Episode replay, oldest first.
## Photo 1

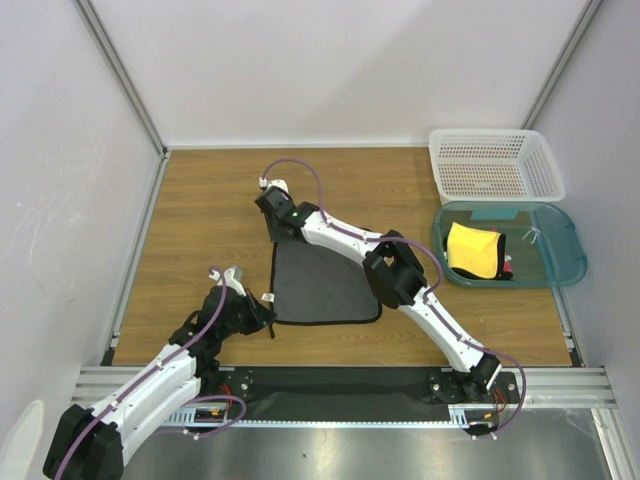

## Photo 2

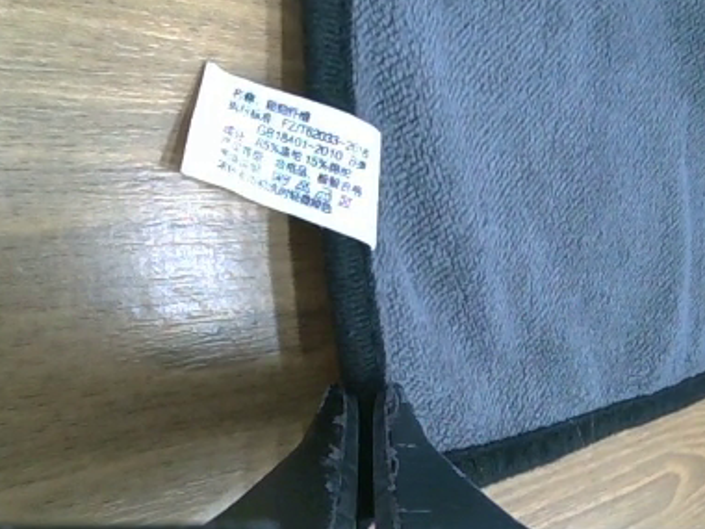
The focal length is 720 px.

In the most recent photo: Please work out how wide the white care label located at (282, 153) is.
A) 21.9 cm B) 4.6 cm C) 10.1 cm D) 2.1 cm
D
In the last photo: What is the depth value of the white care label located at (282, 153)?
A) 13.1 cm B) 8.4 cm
A
